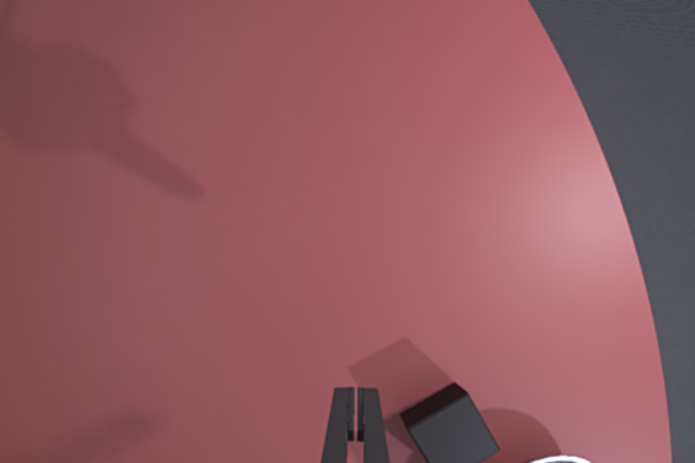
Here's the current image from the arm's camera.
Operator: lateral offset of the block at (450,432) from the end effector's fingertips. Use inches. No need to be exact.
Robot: right by 2
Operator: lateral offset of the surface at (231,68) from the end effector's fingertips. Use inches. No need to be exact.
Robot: left by 4
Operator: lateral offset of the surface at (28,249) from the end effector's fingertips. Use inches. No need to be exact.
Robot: left by 11
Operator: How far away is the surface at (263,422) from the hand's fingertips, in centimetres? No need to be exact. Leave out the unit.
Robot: 13
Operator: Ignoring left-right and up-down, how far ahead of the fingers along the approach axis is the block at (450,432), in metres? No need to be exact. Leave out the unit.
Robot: 0.04
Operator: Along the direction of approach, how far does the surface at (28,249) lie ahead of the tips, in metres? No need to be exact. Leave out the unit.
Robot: 0.11
